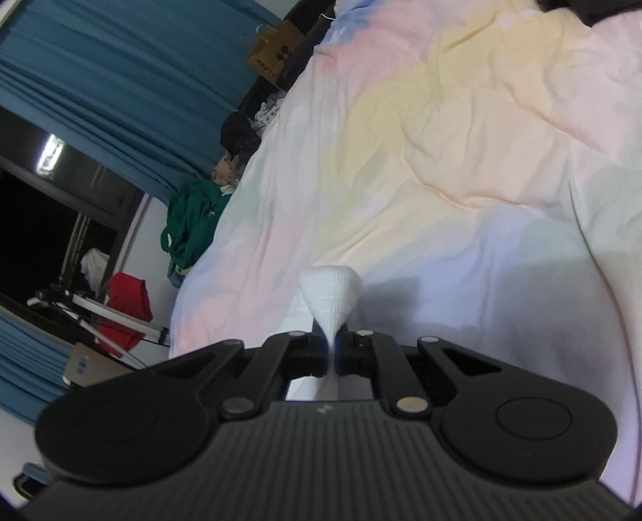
Camera-to-pastel bedspread at 462,160 range?
23.8 cm
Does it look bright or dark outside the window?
It looks dark outside, with a bright light reflected in the glass.
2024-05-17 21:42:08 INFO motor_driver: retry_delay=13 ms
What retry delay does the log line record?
The log line records a retry delay of 13 ms.
is the camera less than 20 cm away from the point at 231,287
no
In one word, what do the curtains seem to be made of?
Fabric
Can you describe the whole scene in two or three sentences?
A black gripper is pinching a bit of white fabric at the edge of a bed with pastel-coloured bedding. The view is tilted, with blue curtains and a dark window on the left. Clothes and other belongings are piled in the background near the window.
